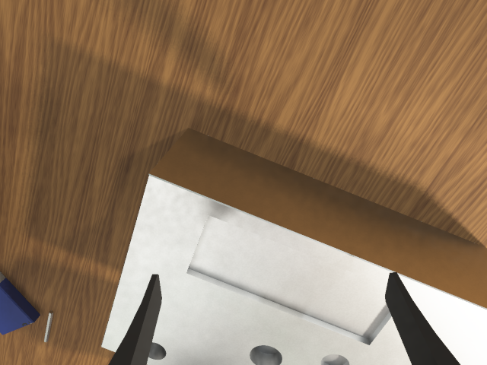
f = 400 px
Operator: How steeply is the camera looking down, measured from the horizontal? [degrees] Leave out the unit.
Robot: 62
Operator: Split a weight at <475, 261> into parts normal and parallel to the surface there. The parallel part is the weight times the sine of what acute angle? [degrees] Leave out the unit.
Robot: 90
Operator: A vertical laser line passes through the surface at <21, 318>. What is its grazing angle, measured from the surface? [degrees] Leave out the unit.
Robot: 89
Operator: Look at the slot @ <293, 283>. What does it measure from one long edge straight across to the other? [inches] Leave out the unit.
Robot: 1.4
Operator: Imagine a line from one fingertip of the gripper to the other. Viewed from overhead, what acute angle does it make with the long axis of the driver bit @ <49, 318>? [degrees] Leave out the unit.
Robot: 69
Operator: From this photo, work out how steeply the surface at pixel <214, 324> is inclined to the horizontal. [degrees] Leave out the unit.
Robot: 0
